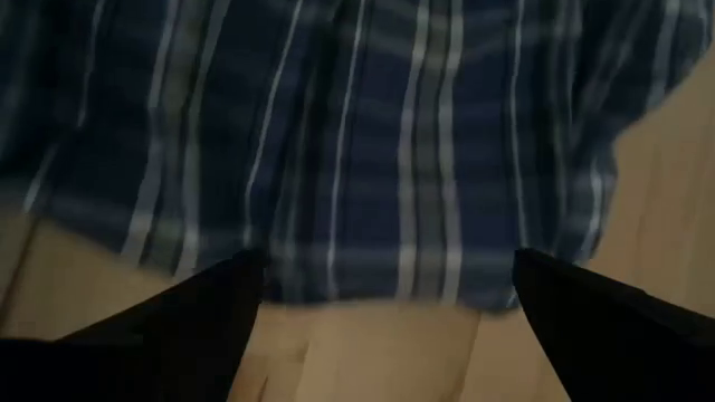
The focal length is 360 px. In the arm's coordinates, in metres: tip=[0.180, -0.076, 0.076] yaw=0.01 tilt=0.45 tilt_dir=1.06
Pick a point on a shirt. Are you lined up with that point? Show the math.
Shirt: pixel (369, 144)
Where the gripper would land: (345, 247)
Gap right in the image ≈ 0.014 m
Gap up in the image ≈ 0.054 m
Image right, in the arm's axes = (cos(yaw), sin(yaw)) = (cos(0.01), sin(0.01)) = (1.000, 0.010)
Image up, in the arm's axes = (-sin(yaw), cos(yaw)) = (-0.010, 1.000)
Move = gap right × image right + gap up × image up = 0.014 × (1.000, 0.010) + 0.054 × (-0.010, 1.000) = (0.013, 0.054) m
Goal = tip + move = (0.180, -0.076) + (0.013, 0.054) = (0.193, -0.022) m
Distance to move = √(0.013² + 0.054²) = 0.056 m
Lined up (within 0.02 m)? 0.056 ≥ 0.02, so no
